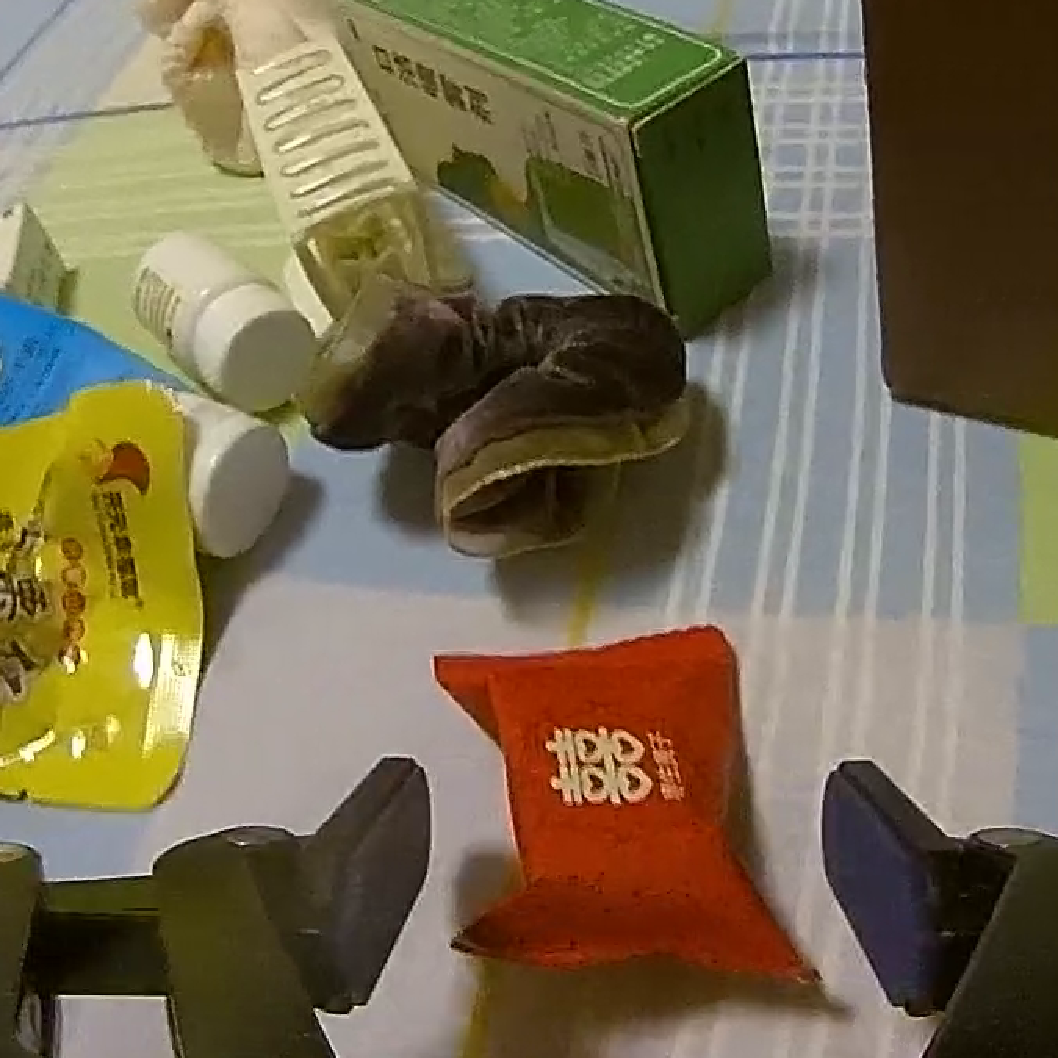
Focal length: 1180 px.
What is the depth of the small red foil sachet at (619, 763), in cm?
15.0
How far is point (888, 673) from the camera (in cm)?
18.7
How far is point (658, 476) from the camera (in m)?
0.22
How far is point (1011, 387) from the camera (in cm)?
20.3
